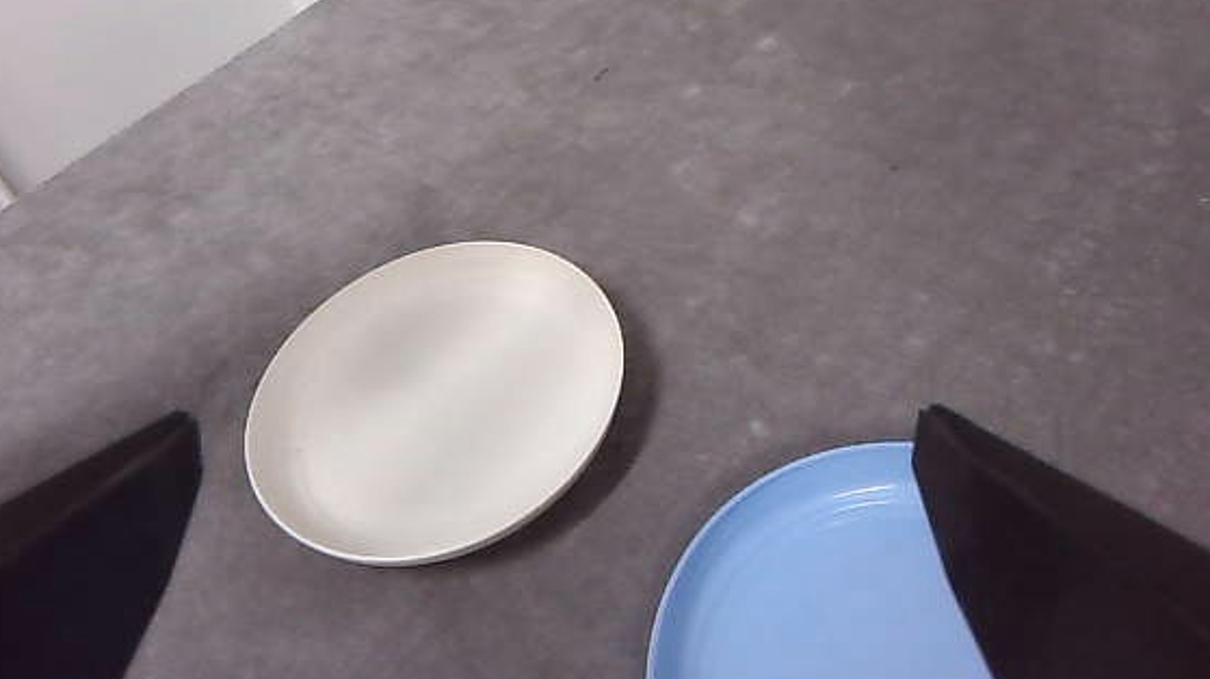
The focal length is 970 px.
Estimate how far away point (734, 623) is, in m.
0.394
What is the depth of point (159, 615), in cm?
46.7
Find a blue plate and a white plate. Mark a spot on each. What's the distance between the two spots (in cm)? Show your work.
Blue plate: at (810, 610), depth ≈ 39.4 cm
White plate: at (440, 398), depth ≈ 51.7 cm
Offset across the image ≈ 17.4 cm
Depth offset = 51.7 - 39.4 = 12.3 cm
Straight-line distance = √(offset across the image² + depth offset²) = √(17.4² + 12.3²) = 21.3 cm
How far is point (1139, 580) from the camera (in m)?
0.081
